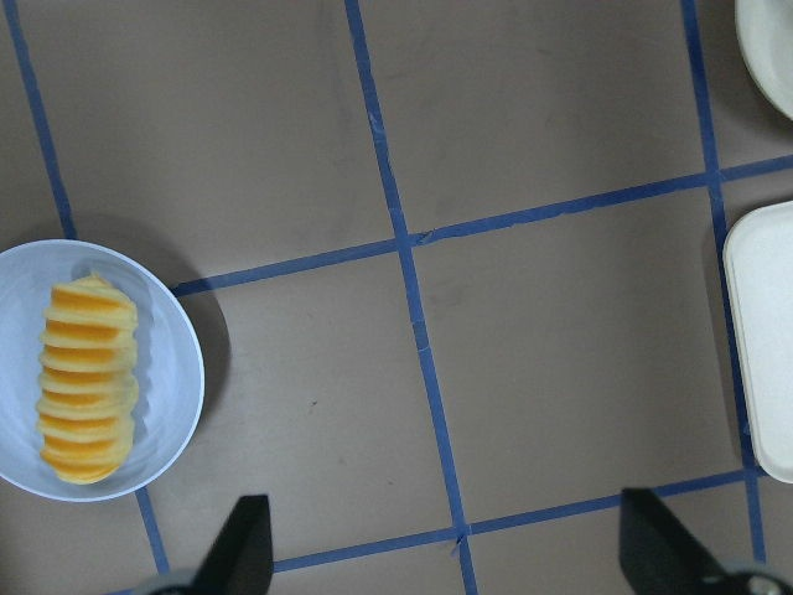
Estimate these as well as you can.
Q: The bread @ x=86, y=386: still ahead of the fingertips after they advance 7 inches in the direction they face?
[a] No
[b] Yes
A: b
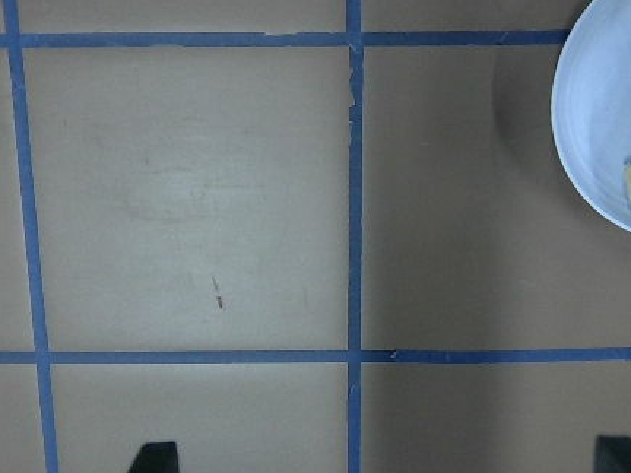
Q: The plate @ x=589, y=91: still ahead of the fingertips after they advance 10 inches in the direction they face?
[a] No
[b] Yes
A: b
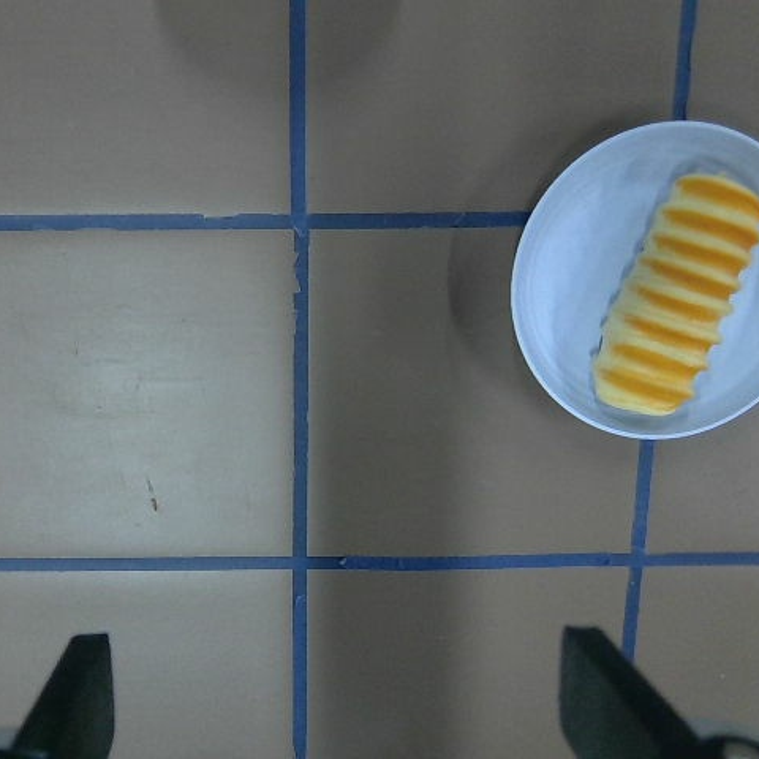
Q: The bread: still ahead of the fingertips after they advance 20 inches in the direction they face?
[a] No
[b] Yes
A: a
